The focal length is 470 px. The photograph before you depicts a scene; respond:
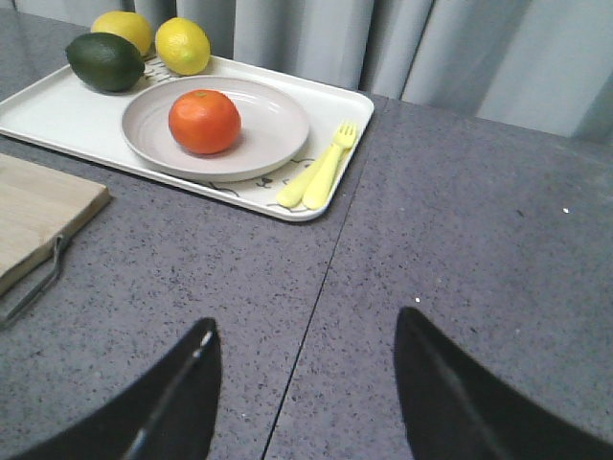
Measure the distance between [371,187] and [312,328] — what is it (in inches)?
7.54

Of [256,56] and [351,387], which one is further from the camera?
[256,56]

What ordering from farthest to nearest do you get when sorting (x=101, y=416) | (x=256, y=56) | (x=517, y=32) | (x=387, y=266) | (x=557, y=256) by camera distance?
(x=256, y=56) → (x=517, y=32) → (x=557, y=256) → (x=387, y=266) → (x=101, y=416)

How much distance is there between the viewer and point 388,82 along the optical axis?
25.43 inches

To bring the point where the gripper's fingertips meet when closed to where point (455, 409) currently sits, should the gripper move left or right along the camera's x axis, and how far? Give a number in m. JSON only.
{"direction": "right", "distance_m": 0.021}

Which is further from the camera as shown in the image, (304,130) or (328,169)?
(304,130)

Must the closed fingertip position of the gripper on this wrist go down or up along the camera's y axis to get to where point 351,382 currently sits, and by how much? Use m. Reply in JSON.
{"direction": "down", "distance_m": 0.081}

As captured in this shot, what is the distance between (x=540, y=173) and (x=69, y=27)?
0.69 meters

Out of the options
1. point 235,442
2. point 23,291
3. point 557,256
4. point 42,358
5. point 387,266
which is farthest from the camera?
point 557,256

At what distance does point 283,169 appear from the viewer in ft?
1.64

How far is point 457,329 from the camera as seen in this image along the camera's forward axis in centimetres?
37.0

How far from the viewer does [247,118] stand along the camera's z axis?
1.856 feet

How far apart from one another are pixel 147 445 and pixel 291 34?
66.4 cm

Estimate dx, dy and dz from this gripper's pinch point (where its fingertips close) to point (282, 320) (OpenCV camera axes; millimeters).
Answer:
(-19, 45, 242)

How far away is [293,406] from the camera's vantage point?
0.31m

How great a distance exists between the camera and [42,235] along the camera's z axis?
1.232ft

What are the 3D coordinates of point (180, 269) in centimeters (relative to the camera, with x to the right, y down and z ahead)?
(-10.0, 4.1, 38.4)

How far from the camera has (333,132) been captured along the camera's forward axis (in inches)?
22.17

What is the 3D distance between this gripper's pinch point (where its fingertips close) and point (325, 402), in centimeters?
21.7

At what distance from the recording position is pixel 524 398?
0.07 meters

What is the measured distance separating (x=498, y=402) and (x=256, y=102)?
0.55m

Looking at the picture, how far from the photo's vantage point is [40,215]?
0.39m

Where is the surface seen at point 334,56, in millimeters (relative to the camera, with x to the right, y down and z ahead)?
(42, -220, 641)

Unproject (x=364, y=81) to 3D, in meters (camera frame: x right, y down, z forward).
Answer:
(0.087, -0.194, 0.671)

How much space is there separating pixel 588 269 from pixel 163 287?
0.38m

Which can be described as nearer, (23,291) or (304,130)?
(23,291)

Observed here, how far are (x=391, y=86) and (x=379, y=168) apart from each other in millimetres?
179
